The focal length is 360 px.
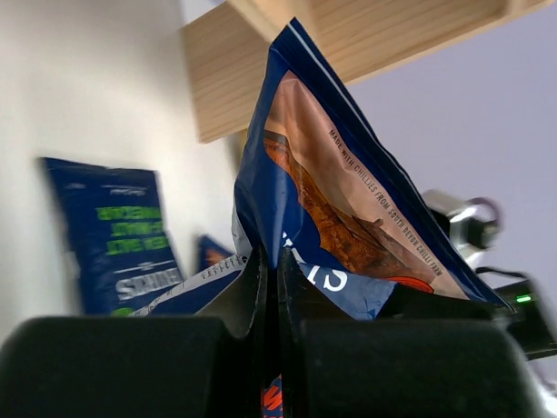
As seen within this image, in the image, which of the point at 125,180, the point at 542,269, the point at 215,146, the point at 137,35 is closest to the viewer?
the point at 125,180

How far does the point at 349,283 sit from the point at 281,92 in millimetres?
89

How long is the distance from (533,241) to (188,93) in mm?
707

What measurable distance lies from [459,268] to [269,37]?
26.7cm

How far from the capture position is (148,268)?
1.168 ft

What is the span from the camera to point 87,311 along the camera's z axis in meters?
0.300

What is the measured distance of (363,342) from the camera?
0.107 feet

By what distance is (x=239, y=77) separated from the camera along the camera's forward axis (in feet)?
1.694

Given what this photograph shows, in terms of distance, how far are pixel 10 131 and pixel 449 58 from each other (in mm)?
801

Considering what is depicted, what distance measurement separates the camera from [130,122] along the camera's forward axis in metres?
0.427

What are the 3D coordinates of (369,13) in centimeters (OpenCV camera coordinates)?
(11.2, -24.2, 43.6)

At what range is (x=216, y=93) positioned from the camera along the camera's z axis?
0.535 m

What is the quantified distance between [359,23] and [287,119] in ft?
1.245

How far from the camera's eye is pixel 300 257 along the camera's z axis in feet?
0.501

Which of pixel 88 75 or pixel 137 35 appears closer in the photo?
pixel 88 75

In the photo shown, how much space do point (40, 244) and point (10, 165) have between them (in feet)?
0.230

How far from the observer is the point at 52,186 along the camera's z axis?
1.024 feet

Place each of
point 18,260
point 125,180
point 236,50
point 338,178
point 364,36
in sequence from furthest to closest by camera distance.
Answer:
point 236,50 → point 364,36 → point 125,180 → point 18,260 → point 338,178

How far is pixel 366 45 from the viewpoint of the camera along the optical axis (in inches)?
17.18

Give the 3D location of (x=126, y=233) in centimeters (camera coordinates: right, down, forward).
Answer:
(-14.8, 2.4, 34.4)

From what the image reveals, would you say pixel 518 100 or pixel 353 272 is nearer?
pixel 353 272

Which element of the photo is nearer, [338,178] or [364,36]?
[338,178]

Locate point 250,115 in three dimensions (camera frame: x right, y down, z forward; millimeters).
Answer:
(-40, -133, 509)
